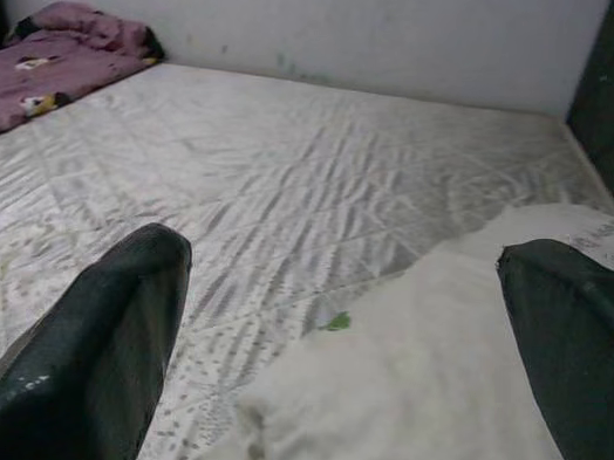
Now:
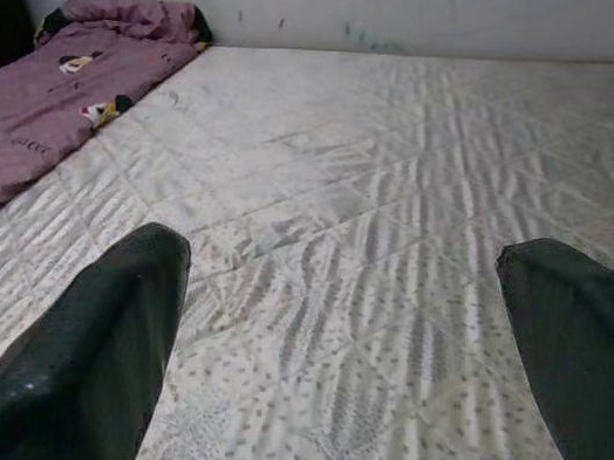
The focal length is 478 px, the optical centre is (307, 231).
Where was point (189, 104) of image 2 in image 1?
[119, 106]
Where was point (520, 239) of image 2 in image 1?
[342, 231]
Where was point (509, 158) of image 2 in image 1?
[369, 172]
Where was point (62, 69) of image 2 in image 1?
[18, 67]
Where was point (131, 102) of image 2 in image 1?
[70, 99]
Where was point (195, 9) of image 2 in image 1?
[146, 29]
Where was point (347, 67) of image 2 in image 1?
[271, 90]
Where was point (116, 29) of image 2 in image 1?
[78, 39]
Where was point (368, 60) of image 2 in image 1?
[293, 87]
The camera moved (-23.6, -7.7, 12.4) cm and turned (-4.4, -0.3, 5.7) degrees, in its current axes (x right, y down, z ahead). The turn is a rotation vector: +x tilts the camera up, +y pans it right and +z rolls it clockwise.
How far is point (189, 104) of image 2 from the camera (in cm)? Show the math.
Match in image 1: (119, 106)
Lens distortion: small
Corrected for the turn = (119, 106) rotated by (4.4, 0.3, -5.7) degrees = (104, 86)
Parallax in x = 104 - 189 = -85 px
Pixels from centre = 104 - 307 = -203 px
Depth = (focal length × move right - pixels from centre × move ahead) / parallax = (478 × (-23.6) - (-203) × 12.4) / (-85) = (-11280.8 - (-2517.2)) / (-85) = -8763.6 / (-85) = 103.1 cm
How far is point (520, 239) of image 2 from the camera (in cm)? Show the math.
Match in image 1: (342, 231)
Lens distortion: small
Corrected for the turn = (342, 231) rotated by (4.4, 0.3, -5.7) degrees = (343, 191)
Parallax in x = 343 - 520 = -177 px
Pixels from centre = 343 - 307 = 36 px
Depth = (focal length × move right - pixels from centre × move ahead) / parallax = (478 × (-23.6) - 36 × 12.4) / (-177) = (-11280.8 - 446.4) / (-177) = -11727.2 / (-177) = 66.3 cm
